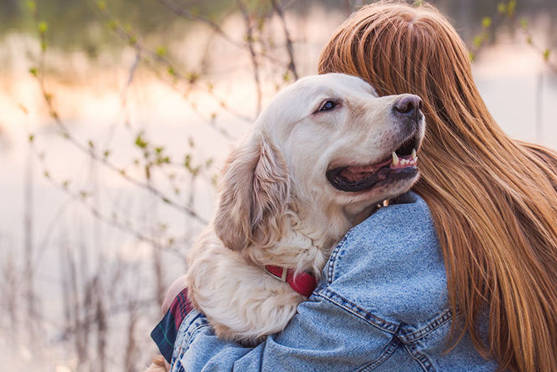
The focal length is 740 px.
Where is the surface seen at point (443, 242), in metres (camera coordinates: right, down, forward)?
(0.43, 0.14, 1.91)

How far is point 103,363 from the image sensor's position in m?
4.53

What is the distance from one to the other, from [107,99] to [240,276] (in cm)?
752

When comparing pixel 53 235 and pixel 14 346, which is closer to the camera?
pixel 14 346

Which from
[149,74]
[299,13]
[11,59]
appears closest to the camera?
[299,13]

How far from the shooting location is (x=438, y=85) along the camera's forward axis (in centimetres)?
224

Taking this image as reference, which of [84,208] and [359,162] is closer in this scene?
[359,162]

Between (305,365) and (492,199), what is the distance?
26.3 inches

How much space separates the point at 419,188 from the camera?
2.12 m

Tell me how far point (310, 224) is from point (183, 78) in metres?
2.90

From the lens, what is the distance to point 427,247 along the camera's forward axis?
6.31 feet

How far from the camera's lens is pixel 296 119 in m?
2.52

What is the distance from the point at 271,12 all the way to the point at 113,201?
62.0 inches

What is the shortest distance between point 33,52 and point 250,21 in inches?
308

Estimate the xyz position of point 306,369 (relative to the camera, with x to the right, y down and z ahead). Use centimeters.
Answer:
(7, 47, 193)

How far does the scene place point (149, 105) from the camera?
5.85m

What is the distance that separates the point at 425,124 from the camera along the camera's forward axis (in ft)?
7.23

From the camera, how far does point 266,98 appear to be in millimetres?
5225

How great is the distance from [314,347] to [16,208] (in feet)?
18.5

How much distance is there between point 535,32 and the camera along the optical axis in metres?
11.2

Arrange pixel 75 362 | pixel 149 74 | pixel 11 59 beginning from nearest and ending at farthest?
pixel 75 362 < pixel 149 74 < pixel 11 59

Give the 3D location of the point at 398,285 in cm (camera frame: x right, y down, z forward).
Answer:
(30, 25, 186)

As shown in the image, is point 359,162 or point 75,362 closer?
point 359,162
